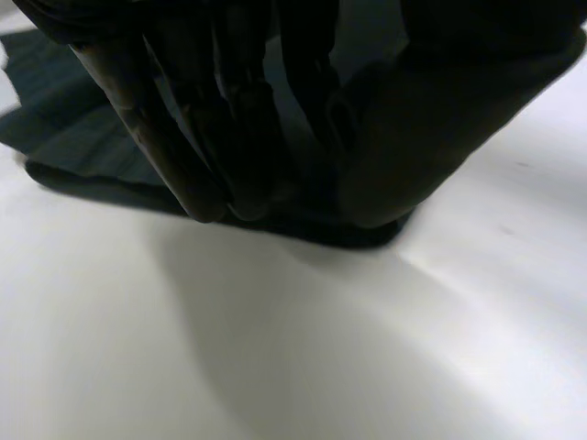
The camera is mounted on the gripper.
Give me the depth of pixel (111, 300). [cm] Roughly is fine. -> 20 cm
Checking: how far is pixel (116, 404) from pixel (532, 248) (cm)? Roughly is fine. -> 21 cm
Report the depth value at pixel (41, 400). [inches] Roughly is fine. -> 7 in
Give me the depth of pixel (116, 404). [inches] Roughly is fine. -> 7 in
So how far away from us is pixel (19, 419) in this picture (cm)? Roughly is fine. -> 17 cm
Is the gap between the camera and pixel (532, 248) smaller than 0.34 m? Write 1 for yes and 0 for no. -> 1
